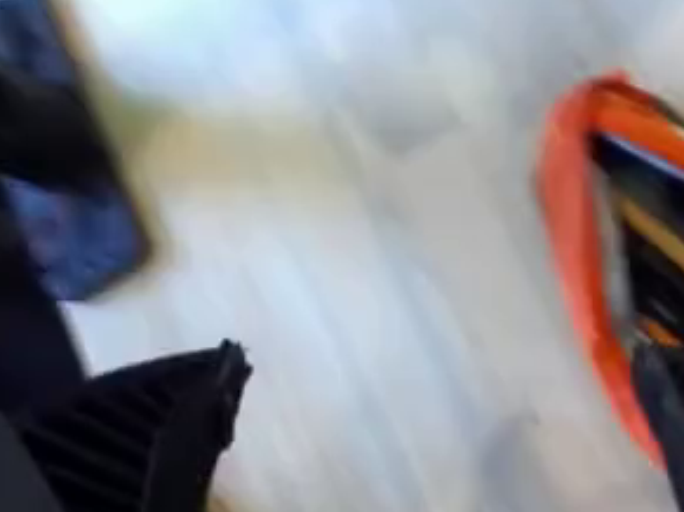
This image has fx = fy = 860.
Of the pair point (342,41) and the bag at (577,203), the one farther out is point (342,41).
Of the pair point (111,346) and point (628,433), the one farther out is point (111,346).
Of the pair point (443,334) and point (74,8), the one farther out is point (74,8).
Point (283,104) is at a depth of 52 centimeters.
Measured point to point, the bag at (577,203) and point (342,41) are 19 centimeters apart.
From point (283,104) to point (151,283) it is 13 centimeters.
